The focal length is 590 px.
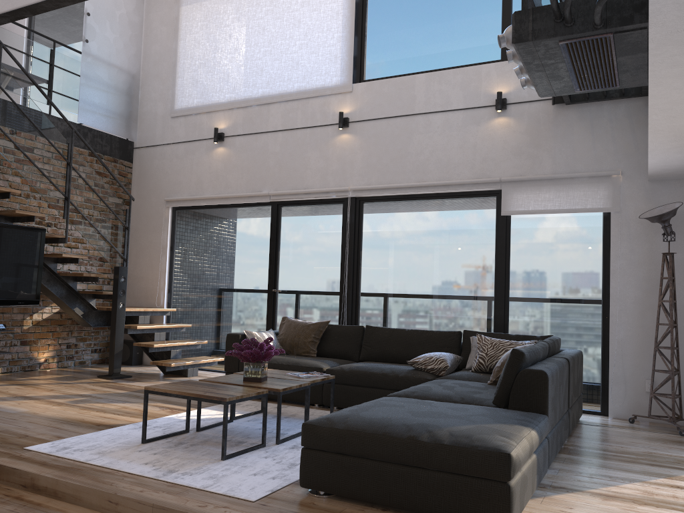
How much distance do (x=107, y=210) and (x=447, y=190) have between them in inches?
143

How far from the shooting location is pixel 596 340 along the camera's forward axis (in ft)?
17.4

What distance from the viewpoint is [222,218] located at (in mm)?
7296

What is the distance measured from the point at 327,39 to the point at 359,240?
7.64ft

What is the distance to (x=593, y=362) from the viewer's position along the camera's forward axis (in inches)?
208

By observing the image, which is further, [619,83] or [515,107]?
[515,107]

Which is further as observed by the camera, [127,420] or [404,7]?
[404,7]

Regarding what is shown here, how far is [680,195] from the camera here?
4988 mm

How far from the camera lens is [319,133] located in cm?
666

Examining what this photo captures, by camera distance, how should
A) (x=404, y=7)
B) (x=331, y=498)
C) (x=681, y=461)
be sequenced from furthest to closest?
(x=404, y=7)
(x=681, y=461)
(x=331, y=498)

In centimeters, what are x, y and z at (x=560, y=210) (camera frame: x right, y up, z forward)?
(199, 51, 542)

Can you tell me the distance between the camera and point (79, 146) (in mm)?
7220

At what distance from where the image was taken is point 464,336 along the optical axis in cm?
528

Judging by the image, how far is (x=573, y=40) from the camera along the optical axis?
11.1ft

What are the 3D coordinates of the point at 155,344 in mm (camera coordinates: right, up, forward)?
(-2033, -860, 6474)

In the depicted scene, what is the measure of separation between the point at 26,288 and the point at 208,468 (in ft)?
11.3

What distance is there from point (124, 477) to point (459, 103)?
459 centimetres

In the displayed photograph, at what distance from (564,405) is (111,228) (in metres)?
4.91

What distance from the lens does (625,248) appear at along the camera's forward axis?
203 inches

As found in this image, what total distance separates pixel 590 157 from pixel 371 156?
2174 millimetres

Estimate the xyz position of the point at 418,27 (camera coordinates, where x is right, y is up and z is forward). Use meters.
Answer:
(0.81, 2.52, 6.27)

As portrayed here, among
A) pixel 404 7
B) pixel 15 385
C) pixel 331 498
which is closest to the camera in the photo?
pixel 331 498
